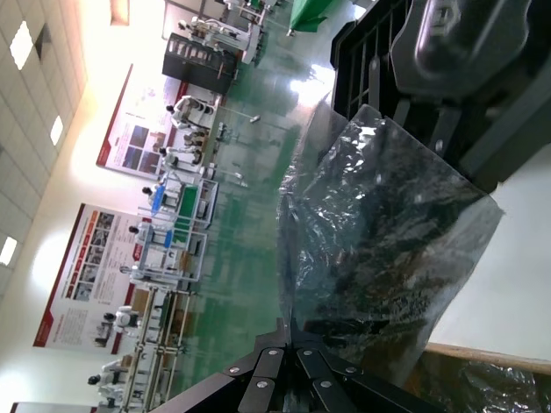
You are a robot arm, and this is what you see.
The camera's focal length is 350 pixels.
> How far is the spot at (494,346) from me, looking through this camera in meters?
0.42 m
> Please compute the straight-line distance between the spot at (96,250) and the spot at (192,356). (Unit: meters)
3.30 m
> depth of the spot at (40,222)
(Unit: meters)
6.91 m
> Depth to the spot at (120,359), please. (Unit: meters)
6.30 m
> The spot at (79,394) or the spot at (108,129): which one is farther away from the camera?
the spot at (108,129)
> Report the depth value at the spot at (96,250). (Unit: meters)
7.19 m
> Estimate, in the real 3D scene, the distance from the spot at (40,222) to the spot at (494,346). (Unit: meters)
8.22 m
